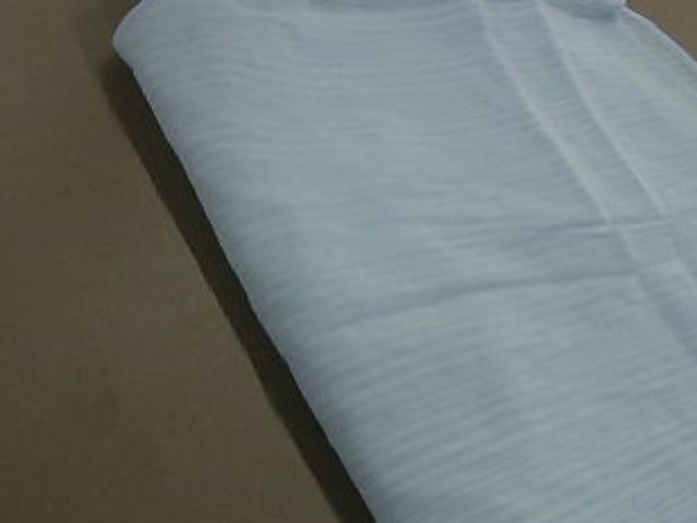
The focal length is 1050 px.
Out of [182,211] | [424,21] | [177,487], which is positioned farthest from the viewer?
[424,21]

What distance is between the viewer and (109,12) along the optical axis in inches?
16.98

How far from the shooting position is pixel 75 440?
1.083 ft

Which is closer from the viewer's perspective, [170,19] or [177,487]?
[177,487]

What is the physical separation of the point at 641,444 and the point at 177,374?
18.6 cm

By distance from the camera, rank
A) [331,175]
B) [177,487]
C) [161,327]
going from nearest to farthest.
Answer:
[177,487]
[161,327]
[331,175]

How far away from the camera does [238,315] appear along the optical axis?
378 millimetres

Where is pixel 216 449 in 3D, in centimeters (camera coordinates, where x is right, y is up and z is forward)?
(-4.3, -6.1, 34.7)

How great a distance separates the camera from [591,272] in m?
0.456

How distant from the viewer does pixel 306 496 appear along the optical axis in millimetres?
350

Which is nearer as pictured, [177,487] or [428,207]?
[177,487]

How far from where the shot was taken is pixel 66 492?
32.0 cm

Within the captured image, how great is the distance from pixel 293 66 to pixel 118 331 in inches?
5.94

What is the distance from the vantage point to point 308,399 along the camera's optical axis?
363 millimetres

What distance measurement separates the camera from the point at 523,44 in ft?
1.712

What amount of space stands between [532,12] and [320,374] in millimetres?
260

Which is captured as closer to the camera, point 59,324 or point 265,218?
point 59,324

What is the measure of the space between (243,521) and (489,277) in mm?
151

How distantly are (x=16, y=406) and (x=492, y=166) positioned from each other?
234 mm

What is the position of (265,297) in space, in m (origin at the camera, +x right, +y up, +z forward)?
(-0.029, -0.013, 0.378)

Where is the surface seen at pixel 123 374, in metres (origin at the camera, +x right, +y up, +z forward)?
(-0.073, -0.037, 0.348)

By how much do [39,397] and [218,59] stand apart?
5.85 inches

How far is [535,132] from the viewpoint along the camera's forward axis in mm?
497
